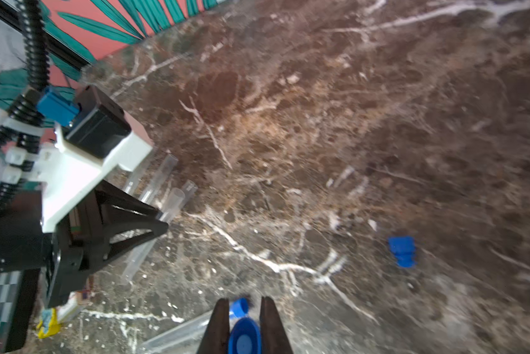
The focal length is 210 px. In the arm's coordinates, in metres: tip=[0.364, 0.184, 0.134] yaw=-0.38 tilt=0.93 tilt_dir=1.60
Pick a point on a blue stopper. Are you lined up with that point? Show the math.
Blue stopper: at (244, 345)
Going straight down, the gripper lands at: (305, 290)
Gap right in the image ≈ 0.010 m, ignoring height (the point only appears left of the landing spot because of the viewpoint)
Gap up in the image ≈ -0.008 m
Image right, in the arm's axes = (cos(yaw), sin(yaw)) = (cos(-0.38), sin(-0.38)) = (0.929, -0.371)
Image up, in the arm's axes = (-sin(yaw), cos(yaw)) = (0.371, 0.929)
Move = gap right * image right + gap up * image up = 0.010 * (0.929, -0.371) + (-0.008) * (0.371, 0.929) = (0.006, -0.011) m
Goal = tip + move = (0.364, 0.184) + (0.006, -0.011) = (0.370, 0.173) m
Distance to move = sqrt(0.006^2 + (-0.011)^2) = 0.013 m
Lined up (within 0.02 m)? 0.013 < 0.02, so yes
